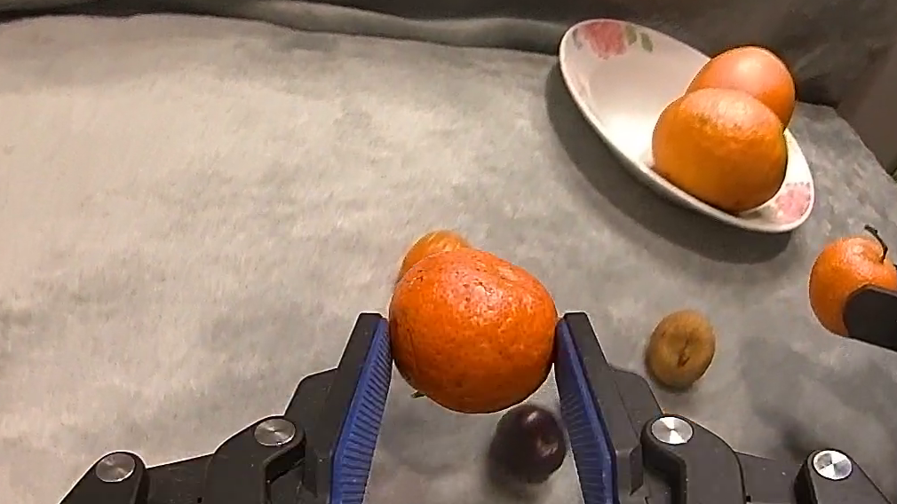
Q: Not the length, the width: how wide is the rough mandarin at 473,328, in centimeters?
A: 3.9 centimeters
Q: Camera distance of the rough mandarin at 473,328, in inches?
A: 4.3 inches
